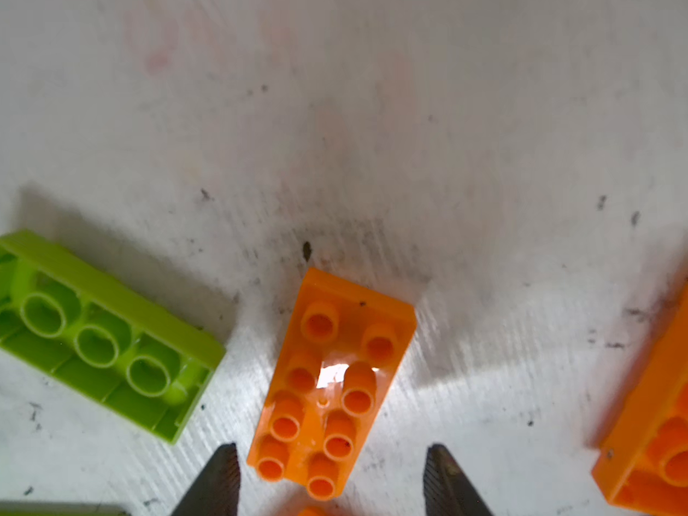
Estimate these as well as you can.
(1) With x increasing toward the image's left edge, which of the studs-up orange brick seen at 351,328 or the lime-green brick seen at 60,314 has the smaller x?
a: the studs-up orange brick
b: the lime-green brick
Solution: a
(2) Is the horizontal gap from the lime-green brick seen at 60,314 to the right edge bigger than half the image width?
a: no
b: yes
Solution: b
